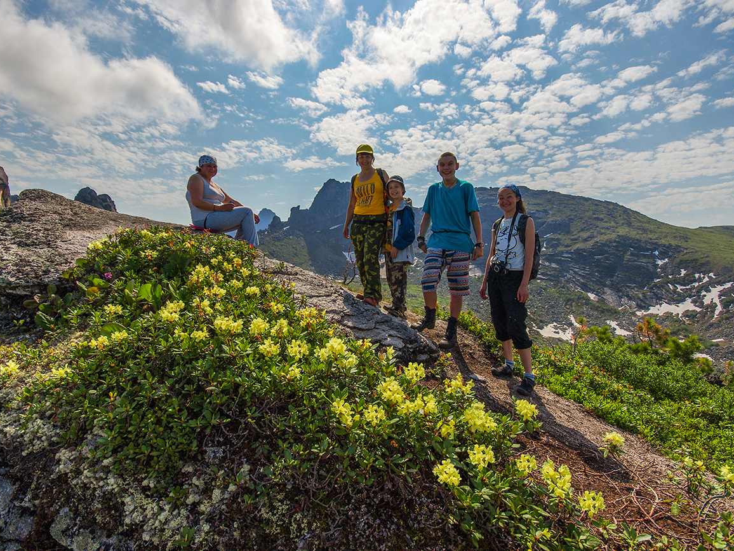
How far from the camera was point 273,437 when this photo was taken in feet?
7.74

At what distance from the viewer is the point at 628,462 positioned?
10.7 feet

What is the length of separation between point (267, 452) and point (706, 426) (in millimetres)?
6851

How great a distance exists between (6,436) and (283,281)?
2887mm

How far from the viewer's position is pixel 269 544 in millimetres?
1972

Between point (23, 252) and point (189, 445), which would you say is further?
point (23, 252)

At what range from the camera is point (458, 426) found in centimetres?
254

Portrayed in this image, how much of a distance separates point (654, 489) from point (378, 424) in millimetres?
2704

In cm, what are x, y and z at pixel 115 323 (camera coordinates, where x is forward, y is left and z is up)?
(284, 222, -43)

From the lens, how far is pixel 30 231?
435 centimetres

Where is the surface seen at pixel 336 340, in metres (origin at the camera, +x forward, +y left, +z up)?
(2.73, 0.26, -0.55)

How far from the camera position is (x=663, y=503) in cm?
265

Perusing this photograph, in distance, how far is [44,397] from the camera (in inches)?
95.0

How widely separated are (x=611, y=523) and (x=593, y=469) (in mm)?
885

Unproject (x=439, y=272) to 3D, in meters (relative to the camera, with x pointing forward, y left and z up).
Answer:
(5.43, -1.24, 0.05)

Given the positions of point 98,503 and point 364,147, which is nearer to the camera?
point 98,503

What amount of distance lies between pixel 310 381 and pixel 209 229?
178 inches

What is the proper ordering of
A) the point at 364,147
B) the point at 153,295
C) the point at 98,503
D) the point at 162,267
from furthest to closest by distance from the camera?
1. the point at 364,147
2. the point at 162,267
3. the point at 153,295
4. the point at 98,503

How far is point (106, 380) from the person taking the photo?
2.45 m

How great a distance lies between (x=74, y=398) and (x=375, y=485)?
2.28 m

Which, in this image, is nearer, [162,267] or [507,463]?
[507,463]

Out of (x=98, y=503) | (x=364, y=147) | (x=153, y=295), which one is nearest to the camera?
(x=98, y=503)

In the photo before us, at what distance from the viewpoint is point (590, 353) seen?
25.7 feet
